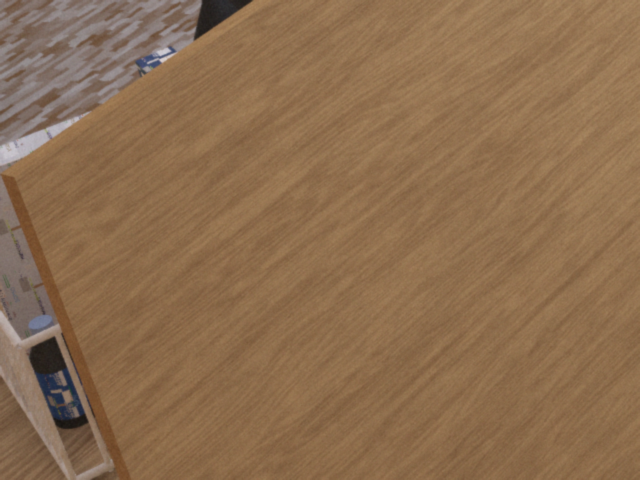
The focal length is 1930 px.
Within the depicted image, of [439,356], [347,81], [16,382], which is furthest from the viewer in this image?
[16,382]

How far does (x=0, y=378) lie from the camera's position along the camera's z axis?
100.66 inches

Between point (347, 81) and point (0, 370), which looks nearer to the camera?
point (347, 81)

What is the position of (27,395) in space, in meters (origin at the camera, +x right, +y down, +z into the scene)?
(-0.360, 0.191, 2.382)

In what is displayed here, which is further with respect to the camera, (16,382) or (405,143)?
(16,382)

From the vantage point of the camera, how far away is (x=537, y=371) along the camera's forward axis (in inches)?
90.34

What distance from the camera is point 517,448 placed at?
2.29m

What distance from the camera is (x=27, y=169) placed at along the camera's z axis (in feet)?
5.53

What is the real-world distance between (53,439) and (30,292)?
25.0 cm

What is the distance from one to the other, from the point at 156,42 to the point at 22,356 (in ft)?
11.02

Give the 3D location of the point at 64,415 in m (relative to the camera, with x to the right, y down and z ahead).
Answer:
(-0.317, 0.218, 2.400)

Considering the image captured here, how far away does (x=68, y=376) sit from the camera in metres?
2.38

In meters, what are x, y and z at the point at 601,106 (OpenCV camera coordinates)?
(0.334, -0.158, 2.294)

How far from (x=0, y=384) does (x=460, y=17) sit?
0.85 meters

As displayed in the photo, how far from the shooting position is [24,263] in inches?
97.16

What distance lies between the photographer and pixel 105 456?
7.536ft

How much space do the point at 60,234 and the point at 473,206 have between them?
23.07 inches

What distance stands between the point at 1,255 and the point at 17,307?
0.08 metres

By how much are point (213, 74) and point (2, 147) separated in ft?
2.27

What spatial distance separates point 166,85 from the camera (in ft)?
5.86

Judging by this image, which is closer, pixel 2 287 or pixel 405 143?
pixel 405 143

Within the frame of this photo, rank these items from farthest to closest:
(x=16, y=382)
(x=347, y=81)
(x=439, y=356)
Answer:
(x=16, y=382) > (x=439, y=356) > (x=347, y=81)

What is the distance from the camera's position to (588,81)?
226.6cm
